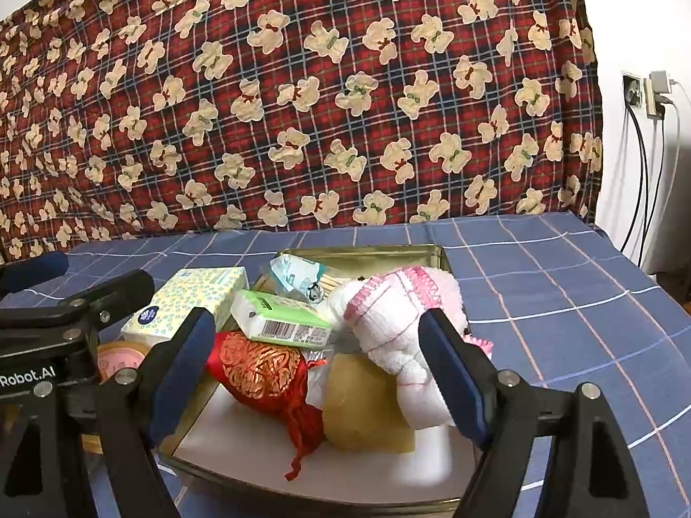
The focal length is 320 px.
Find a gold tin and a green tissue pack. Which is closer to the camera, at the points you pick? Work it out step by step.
Gold tin: at (435, 256), depth ~ 34.6 cm
Green tissue pack: at (280, 320), depth ~ 21.6 cm
Compare the depths: 21.6 < 34.6
Closer to the camera: green tissue pack
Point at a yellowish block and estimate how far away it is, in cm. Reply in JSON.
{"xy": [363, 408], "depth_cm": 17.1}
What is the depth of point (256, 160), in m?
0.549
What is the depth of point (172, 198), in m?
0.595
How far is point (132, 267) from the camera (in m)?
0.506
